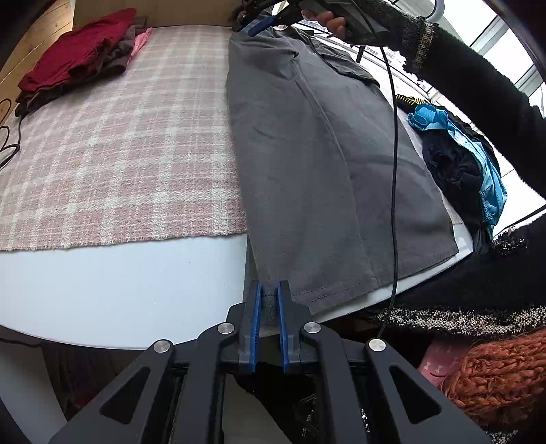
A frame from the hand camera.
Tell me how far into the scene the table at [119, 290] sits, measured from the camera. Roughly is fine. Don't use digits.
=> Eleven centimetres.
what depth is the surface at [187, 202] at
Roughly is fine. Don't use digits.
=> Fifteen centimetres.
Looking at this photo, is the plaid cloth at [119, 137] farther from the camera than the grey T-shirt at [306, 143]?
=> No.
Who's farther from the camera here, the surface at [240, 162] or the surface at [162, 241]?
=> The surface at [240, 162].
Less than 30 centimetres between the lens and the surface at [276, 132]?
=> Yes.
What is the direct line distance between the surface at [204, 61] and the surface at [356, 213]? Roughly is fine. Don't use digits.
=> Twenty-nine centimetres.
